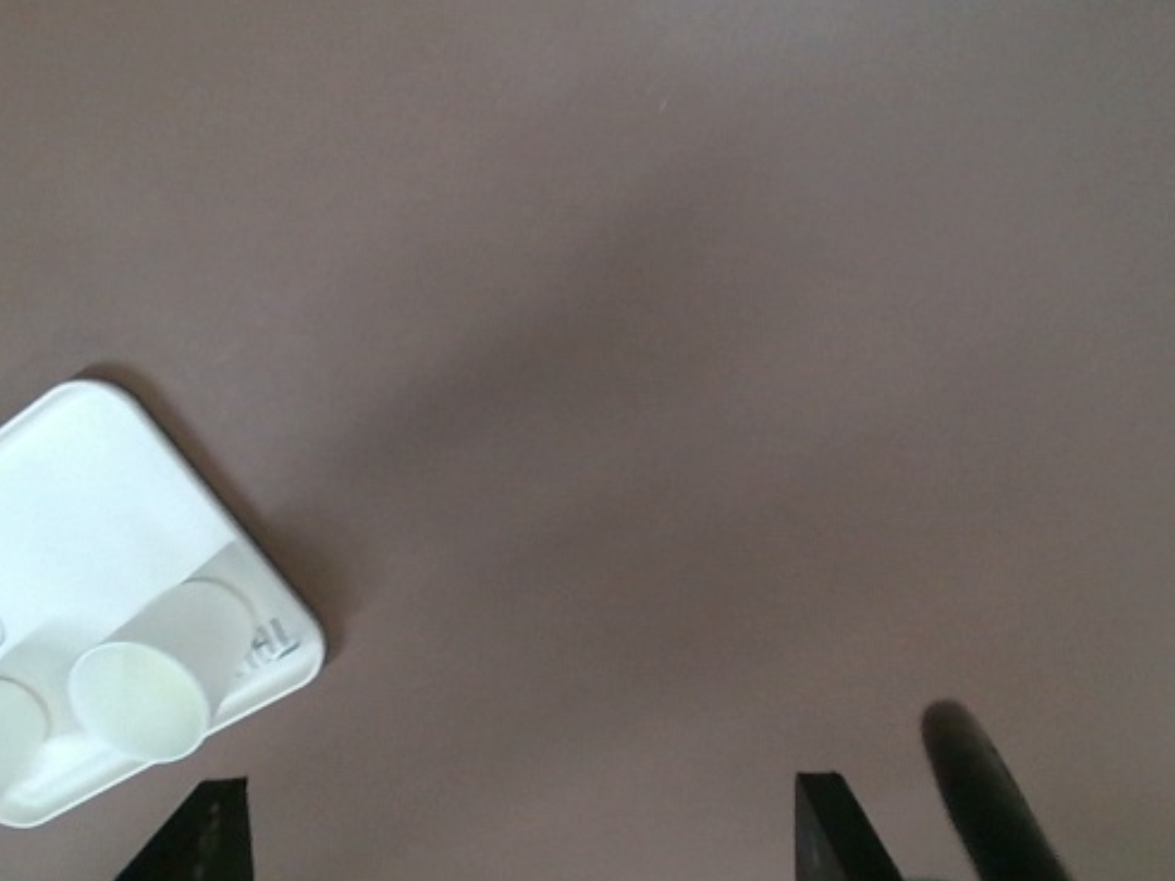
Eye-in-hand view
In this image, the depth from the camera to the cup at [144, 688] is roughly 47.4 centimetres.
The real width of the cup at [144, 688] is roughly 6.8 centimetres.
